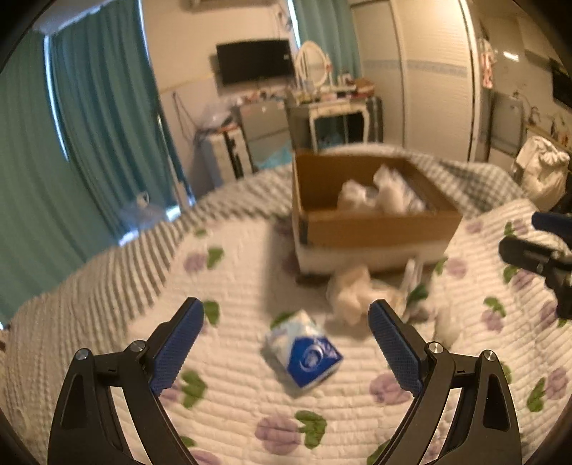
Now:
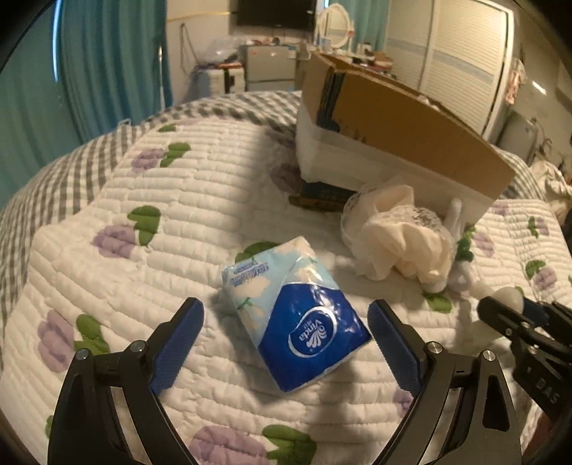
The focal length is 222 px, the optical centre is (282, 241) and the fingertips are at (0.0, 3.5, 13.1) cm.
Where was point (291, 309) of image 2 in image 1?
[300, 349]
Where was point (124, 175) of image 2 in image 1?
[181, 275]
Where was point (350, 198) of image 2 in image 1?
[330, 279]
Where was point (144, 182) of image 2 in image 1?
[199, 281]
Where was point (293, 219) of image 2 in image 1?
[300, 295]
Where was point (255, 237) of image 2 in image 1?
[278, 311]
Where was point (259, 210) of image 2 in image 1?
[278, 293]
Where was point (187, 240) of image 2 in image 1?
[240, 318]
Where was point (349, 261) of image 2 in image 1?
[334, 316]
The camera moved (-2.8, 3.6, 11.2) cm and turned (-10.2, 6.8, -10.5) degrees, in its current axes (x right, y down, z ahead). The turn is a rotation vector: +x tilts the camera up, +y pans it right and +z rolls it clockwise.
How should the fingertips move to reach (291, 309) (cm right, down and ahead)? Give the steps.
Match in image 1: (300, 349)
Lens distortion: small
Corrected for the turn = (300, 349) rotated by (10.2, -6.8, 10.5) degrees = (258, 303)
Parallax in x = 258 - 291 = -33 px
Pixels from centre = 258 - 282 = -24 px
Depth = (focal length * move right - pixels from centre * move ahead) / parallax = (222 * (-2.8) - (-24) * 11.2) / (-33) = (-621.6 - (-268.8)) / (-33) = -352.8 / (-33) = 10.7 cm
Right of the camera = (x - centre x) * depth / focal length = (291 - 282) * 10.7 / 222 = 0.4 cm
Down from the camera = (y - centre y) * depth / focal length = (309 - 241) * 10.7 / 222 = 3.3 cm
Offset = (right, down, depth) - fingertips = (0.4, 3.3, 10.7) - (0.0, 3.5, 13.1) = (0.4, -0.2, -2.4) cm
If I closed now, would that point be between the fingertips? yes
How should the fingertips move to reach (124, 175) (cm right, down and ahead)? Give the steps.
Match in image 1: (181, 275)
Lens distortion: too large to triangulate
Estimated depth: about 18.7 cm
Right of the camera: about -17.2 cm
Down from the camera: about -7.1 cm
Offset = (right, down, depth) - fingertips = (-17.2, -7.1, 18.7) - (0.0, 3.5, 13.1) = (-17.2, -10.6, 5.6) cm
If I closed now, would that point be between the fingertips? no
